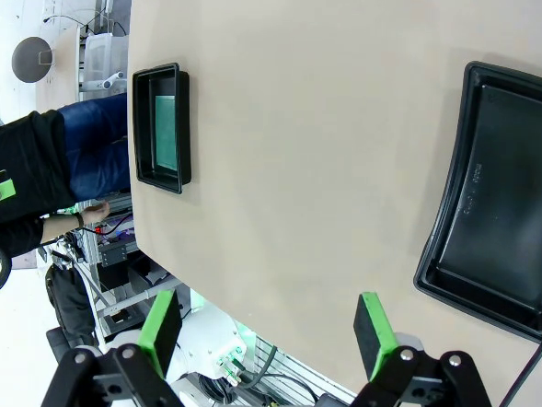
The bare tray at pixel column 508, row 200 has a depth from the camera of 217 mm.
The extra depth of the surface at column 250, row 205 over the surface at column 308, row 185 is 67 mm.
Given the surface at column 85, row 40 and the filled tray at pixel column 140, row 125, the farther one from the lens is the surface at column 85, row 40.
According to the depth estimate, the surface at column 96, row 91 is 1489 mm from the camera.
